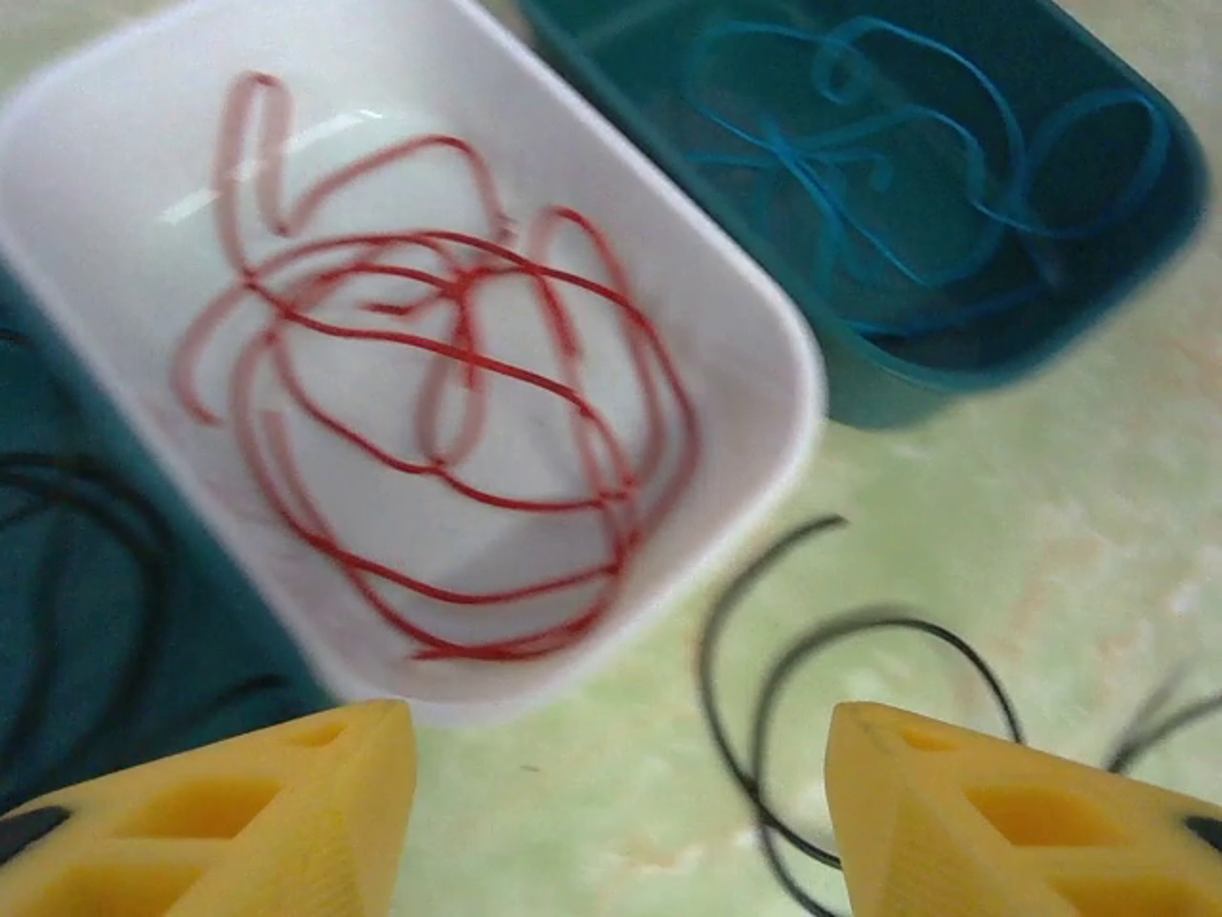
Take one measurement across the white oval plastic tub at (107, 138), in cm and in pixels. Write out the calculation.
Actual size ≈ 16.2 cm
Opposite edges: (174, 482), (621, 135)
Size in pixels = sqrt((621 - 174)^2 + (482 - 135)^2) = 566 px
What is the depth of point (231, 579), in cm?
17.9
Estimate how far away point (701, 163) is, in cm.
31.2
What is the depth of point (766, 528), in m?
0.264
